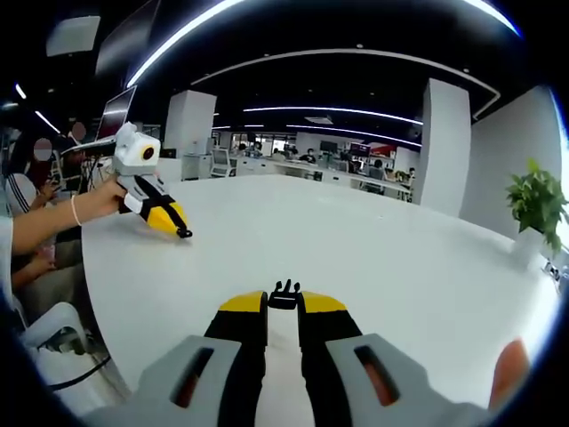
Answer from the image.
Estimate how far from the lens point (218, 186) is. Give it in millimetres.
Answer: 679 mm.
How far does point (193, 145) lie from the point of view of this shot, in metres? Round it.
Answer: Point (193, 145) sits about 4.00 m away.
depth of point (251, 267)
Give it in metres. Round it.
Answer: Somewhere near 0.23 m.
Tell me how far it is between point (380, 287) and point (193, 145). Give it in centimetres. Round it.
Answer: Close to 478 cm.
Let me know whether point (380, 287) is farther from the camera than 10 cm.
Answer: Yes
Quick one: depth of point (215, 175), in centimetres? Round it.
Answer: Depth: 320 cm.
